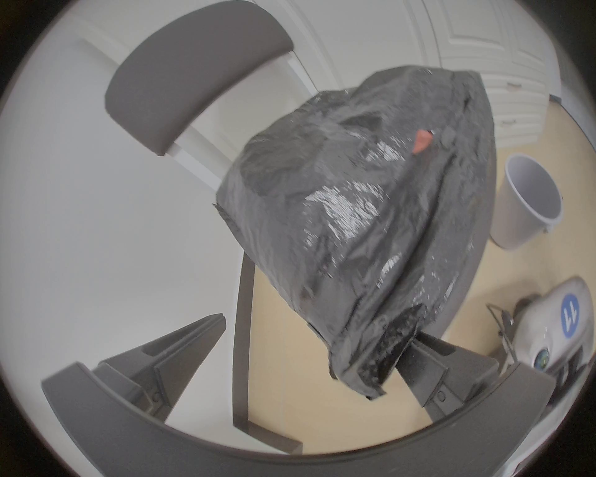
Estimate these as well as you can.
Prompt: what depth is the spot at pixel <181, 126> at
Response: 20.2 cm or so.

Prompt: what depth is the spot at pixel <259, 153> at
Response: 21.6 cm or so.

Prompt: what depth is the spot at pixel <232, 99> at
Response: 36.6 cm or so.

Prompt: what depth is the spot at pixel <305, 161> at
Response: 16.3 cm or so.

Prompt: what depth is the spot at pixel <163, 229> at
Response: 49.4 cm or so.

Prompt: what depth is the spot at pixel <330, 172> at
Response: 14.1 cm or so.

